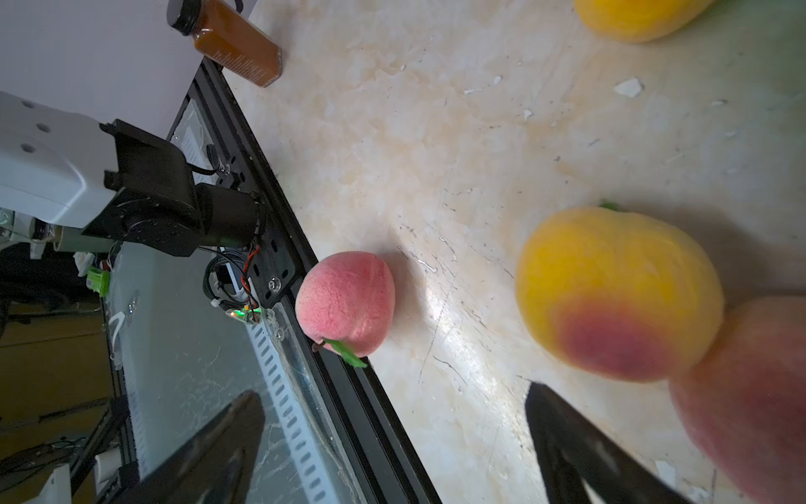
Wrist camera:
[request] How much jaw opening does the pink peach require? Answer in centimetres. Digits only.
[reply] 6.9
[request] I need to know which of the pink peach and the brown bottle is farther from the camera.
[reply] brown bottle
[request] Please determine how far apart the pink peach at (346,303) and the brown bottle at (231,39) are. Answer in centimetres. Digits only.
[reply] 31.0
